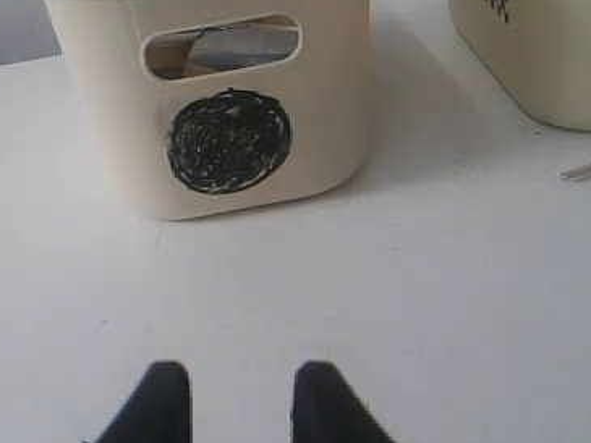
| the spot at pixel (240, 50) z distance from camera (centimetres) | 48.0 |
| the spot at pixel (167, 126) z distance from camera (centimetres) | 41.8 |
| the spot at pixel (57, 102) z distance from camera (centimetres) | 62.5 |
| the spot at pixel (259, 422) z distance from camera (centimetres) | 34.2 |
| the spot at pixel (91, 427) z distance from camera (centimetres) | 9.3 |
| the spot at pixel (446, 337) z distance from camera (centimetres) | 37.7 |
